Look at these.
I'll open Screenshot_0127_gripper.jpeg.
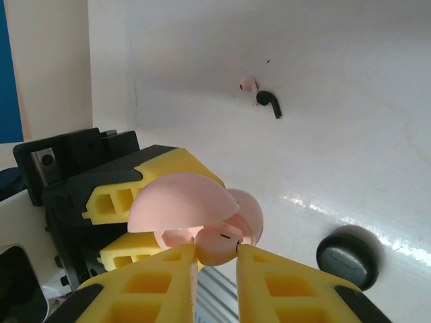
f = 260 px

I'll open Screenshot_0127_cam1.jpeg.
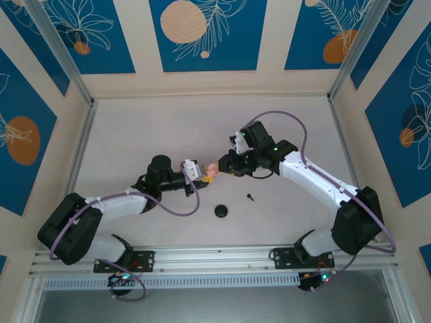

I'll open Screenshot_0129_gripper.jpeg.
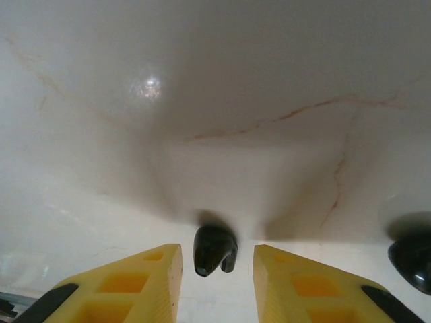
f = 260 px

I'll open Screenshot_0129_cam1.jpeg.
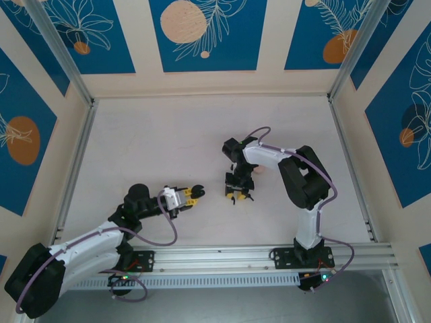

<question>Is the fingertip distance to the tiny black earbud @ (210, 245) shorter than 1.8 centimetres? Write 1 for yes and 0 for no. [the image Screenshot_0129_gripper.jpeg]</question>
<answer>1</answer>
